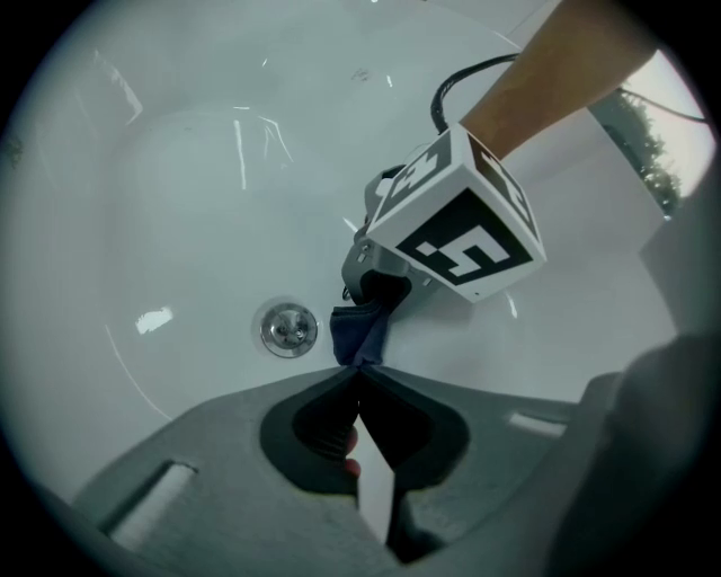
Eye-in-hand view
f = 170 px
**Which is nearer to us in this shot, point (358, 254) or point (330, 133)?**
point (358, 254)

**Which is nearer to us in this shot, point (326, 219) or point (256, 292)?**
point (256, 292)

**Which is nearer to us in this shot, point (316, 160) or point (267, 393)?**
point (267, 393)

**depth of point (288, 242)
A rough figure will do.**
about 23 cm

**Taking depth into account, what's the distance between point (326, 219) and point (330, 133)? A rough figure will do.**
about 18 cm

